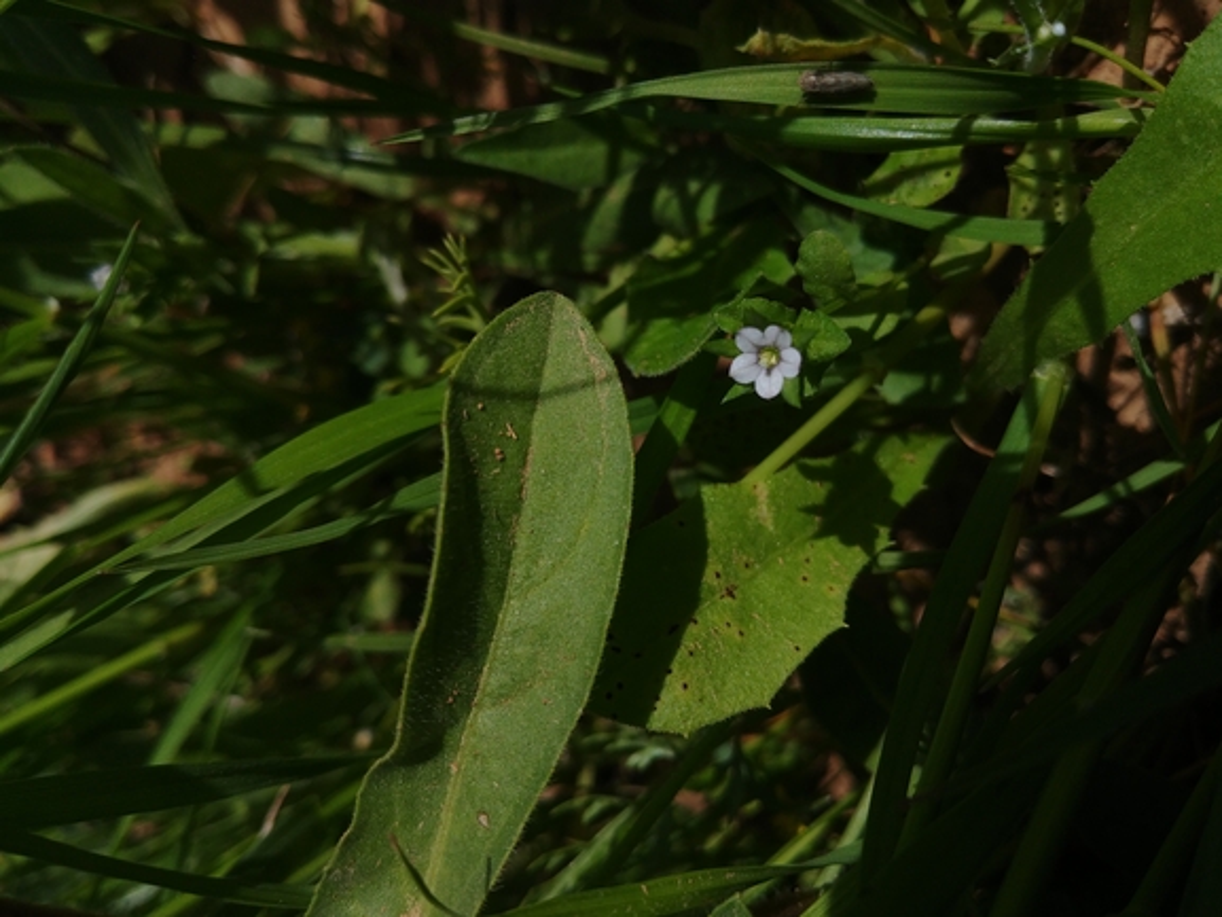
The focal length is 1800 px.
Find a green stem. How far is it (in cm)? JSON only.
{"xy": [985, 615], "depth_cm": 21.8}
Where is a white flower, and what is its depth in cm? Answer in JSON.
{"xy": [765, 358], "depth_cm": 21.4}
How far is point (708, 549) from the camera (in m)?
0.23
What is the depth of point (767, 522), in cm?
23.2
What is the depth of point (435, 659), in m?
0.20
